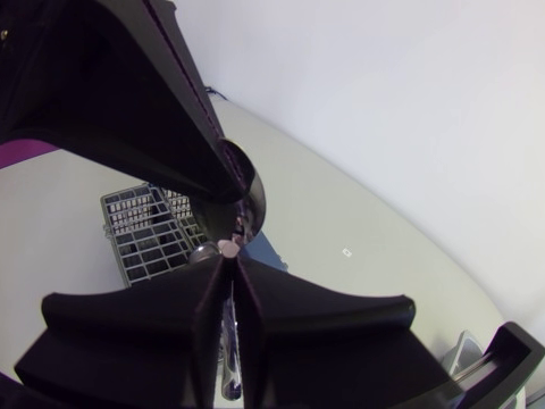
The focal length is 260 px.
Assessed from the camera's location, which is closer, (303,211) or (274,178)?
(303,211)

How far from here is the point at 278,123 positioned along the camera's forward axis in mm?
829

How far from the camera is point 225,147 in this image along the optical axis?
8.6 cm

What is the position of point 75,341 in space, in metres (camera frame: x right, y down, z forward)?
(-0.036, 0.027, 0.033)

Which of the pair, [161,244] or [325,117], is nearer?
[161,244]

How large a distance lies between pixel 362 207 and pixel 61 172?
2.290ft

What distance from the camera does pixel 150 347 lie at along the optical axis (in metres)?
0.038

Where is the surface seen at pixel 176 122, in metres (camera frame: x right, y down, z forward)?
(-0.026, -0.023, 0.065)

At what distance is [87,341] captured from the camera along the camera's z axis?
0.035m

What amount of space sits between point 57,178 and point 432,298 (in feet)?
2.665

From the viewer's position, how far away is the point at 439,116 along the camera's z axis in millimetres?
502

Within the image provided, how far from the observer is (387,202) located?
2.219 ft

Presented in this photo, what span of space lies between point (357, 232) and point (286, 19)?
2.120ft

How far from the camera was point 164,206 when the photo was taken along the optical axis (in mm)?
273

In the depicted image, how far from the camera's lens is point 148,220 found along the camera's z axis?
258mm

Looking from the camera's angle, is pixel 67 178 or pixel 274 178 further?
pixel 274 178

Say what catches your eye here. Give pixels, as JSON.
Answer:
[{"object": "thin metal utensil", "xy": [231, 330]}]
